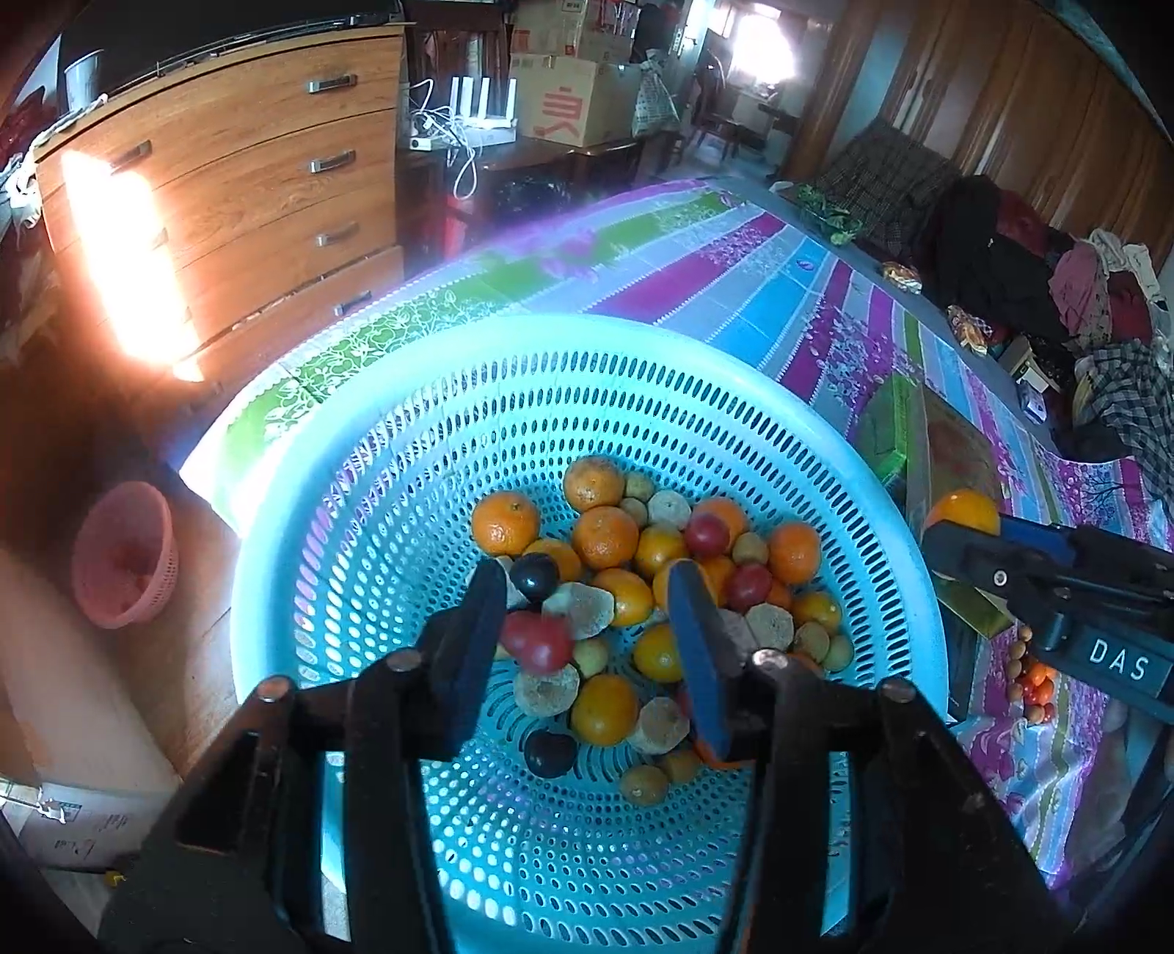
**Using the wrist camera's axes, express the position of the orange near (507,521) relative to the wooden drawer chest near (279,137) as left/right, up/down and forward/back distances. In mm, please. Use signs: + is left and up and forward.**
-519, -645, -270

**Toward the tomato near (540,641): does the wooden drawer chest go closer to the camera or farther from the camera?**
closer

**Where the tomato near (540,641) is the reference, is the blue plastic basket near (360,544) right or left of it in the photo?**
left

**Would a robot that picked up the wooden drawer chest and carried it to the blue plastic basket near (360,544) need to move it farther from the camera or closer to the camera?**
closer

